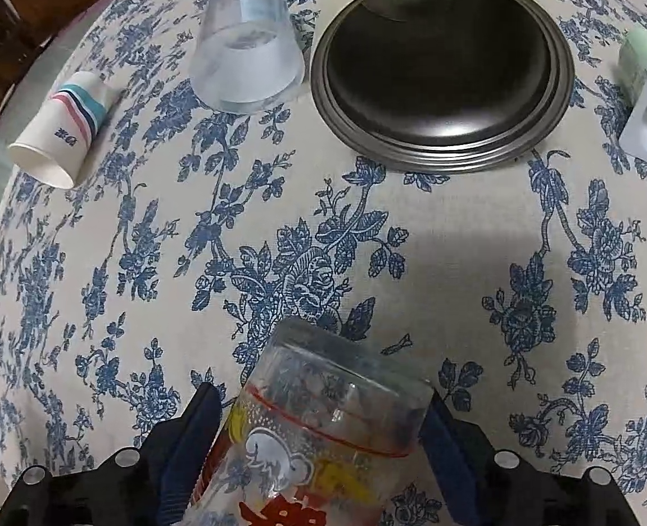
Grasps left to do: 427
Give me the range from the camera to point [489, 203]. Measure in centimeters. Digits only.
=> 13.1
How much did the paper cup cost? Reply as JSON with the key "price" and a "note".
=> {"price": null, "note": "The price can't be told from the photo."}
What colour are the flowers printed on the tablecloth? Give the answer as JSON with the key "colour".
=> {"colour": "blue"}
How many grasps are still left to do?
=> 427 grasps
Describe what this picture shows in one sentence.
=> A gripper holds a clear, colourfully printed cup over a table with a blue and white floral cloth, where a round dark metal lid or dish, a translucent cup and a paper cup lying on its side can be seen.
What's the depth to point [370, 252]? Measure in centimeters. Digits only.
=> 14.0
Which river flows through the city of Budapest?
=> The Danube flows through Budapest.
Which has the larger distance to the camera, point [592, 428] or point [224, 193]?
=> point [224, 193]
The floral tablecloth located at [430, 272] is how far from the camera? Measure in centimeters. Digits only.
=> 13.1
